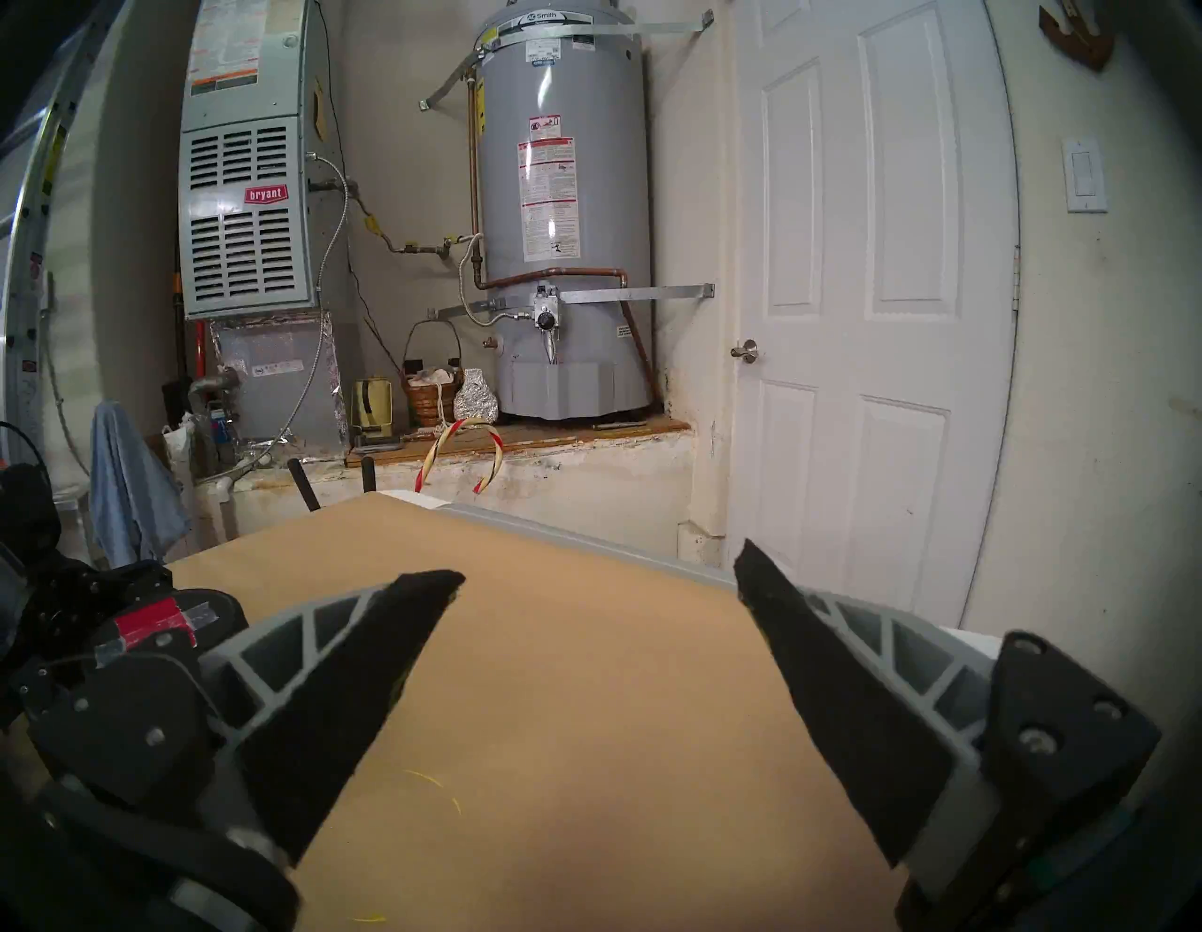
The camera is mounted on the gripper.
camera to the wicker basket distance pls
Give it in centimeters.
158 cm
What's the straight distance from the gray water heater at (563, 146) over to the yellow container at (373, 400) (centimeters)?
102 cm
